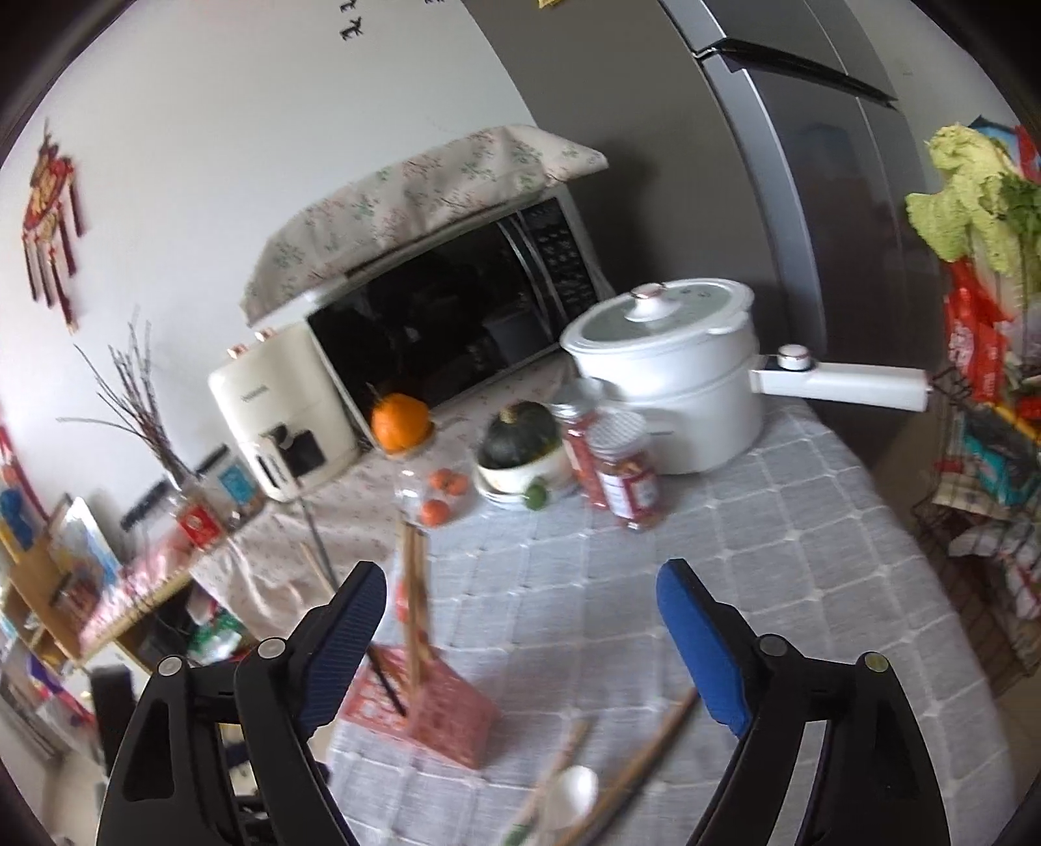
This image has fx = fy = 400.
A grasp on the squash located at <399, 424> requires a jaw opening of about 0.081 m.
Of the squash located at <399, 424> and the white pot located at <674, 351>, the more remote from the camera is the squash.
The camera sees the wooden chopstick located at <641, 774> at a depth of 0.208 m.
